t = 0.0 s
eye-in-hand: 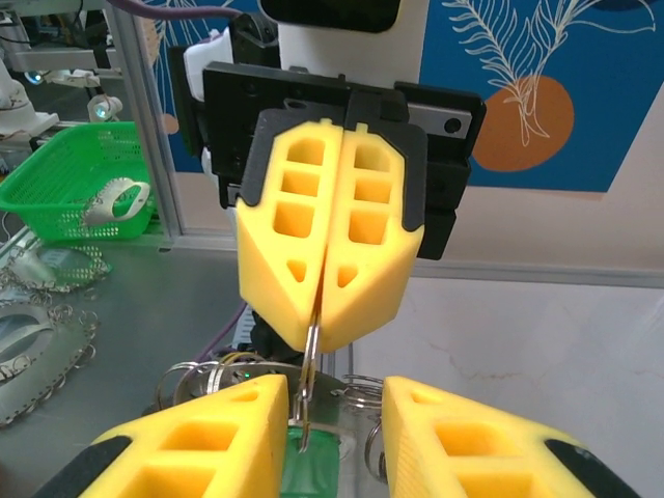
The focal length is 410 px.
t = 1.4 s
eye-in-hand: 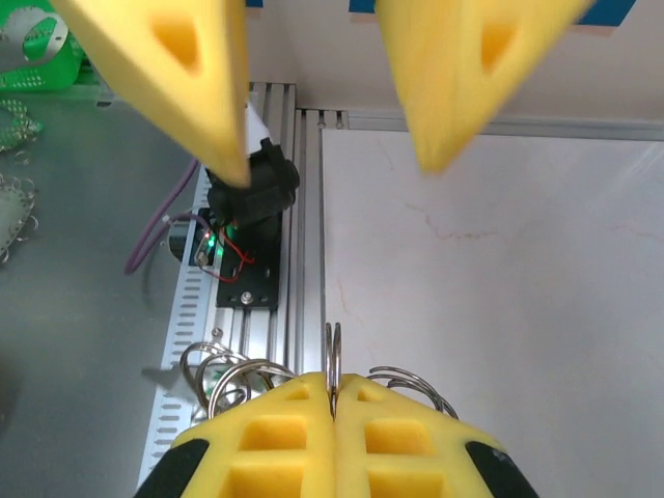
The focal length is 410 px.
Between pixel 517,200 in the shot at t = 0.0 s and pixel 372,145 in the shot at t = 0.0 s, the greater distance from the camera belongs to pixel 517,200 in the shot at t = 0.0 s.
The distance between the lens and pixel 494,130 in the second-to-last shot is 65.0 cm.
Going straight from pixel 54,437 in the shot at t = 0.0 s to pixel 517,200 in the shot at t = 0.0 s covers 77.1 cm.
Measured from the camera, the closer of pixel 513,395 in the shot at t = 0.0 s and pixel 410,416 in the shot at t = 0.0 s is pixel 410,416 in the shot at t = 0.0 s.
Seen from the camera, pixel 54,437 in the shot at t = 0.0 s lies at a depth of 46.7 cm.
